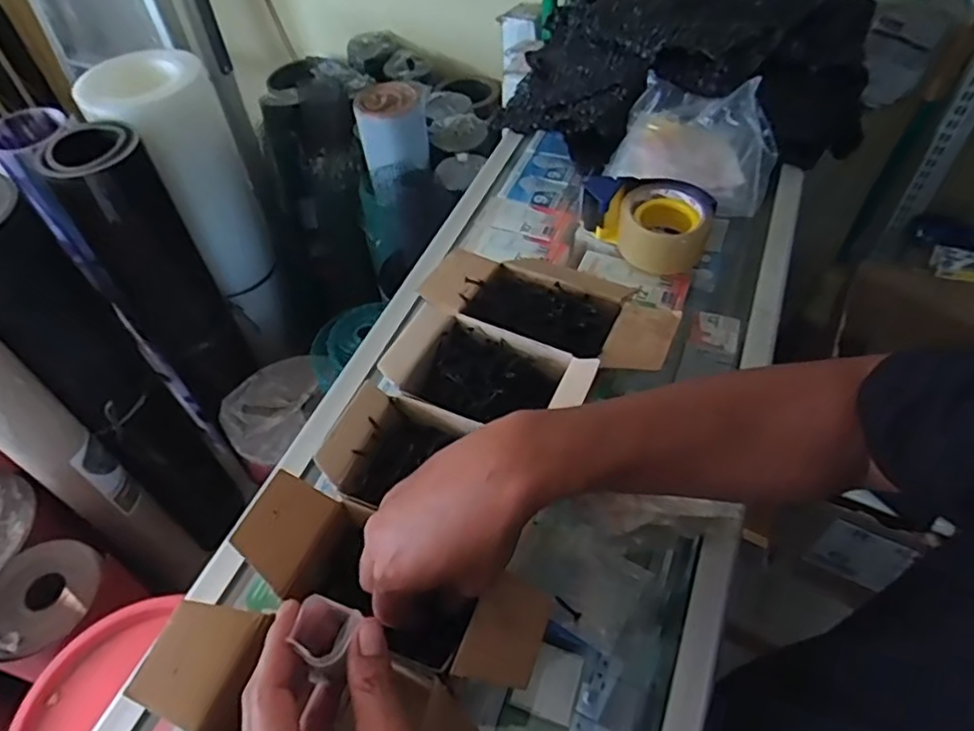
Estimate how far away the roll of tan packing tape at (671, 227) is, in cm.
71.8
